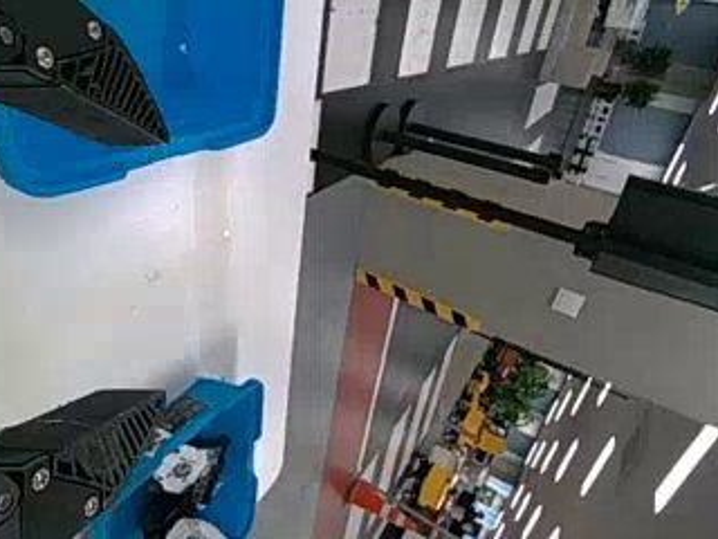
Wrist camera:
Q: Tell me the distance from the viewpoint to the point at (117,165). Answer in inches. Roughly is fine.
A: 12 in
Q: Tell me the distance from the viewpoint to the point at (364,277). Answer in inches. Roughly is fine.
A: 117 in
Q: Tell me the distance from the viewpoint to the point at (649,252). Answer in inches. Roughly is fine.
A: 58 in
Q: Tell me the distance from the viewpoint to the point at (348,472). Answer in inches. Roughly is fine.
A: 182 in
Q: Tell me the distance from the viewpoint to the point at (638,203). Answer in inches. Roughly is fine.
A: 60 in
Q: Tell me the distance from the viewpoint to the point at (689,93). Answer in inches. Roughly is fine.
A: 371 in
